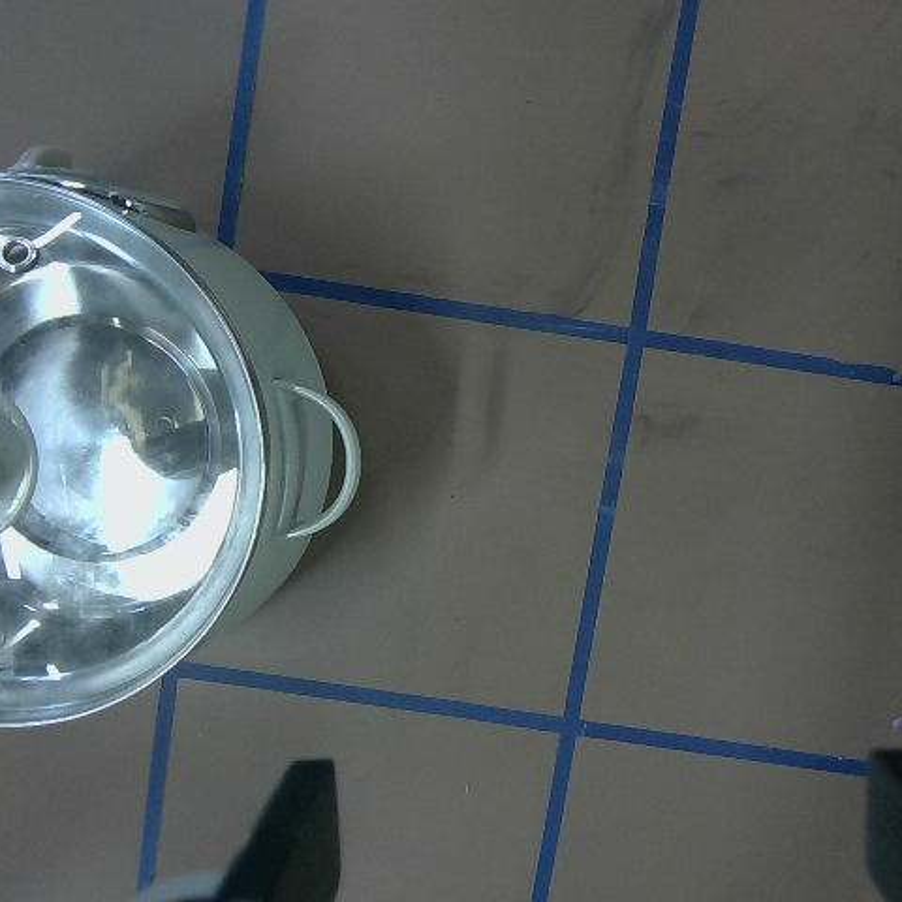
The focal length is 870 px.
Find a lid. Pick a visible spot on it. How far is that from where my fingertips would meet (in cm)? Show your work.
Where the fingertips would meet: pixel (596, 771), depth ≈ 16.0 cm
Lid: pixel (96, 470), depth ≈ 44.3 cm
Forward = object depth - fingertip depth = 44.3 - 16.0 = 28.3 cm
Right of the fingertips ≈ -23.6 cm
Down from the fingertips ≈ -4.7 cm
Straight-line distance = √(forward² + right² + down²) = √(28.3² + (-23.6)² + (-4.7)²) = 37.1 cm
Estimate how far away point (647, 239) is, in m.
0.502
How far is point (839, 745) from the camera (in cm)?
53.3
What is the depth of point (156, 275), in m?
0.379
